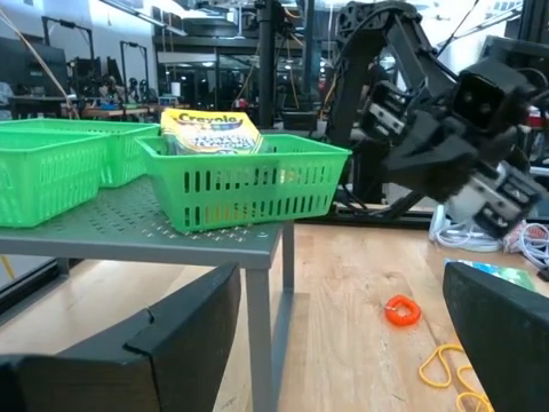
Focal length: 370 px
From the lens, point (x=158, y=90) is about 4.728 m away.
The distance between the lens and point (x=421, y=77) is 0.447 m.
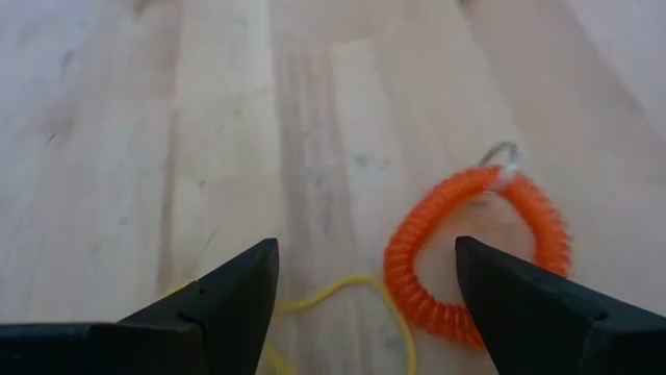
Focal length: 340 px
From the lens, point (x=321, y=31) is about 0.141 m away.
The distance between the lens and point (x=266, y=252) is 0.095 m.
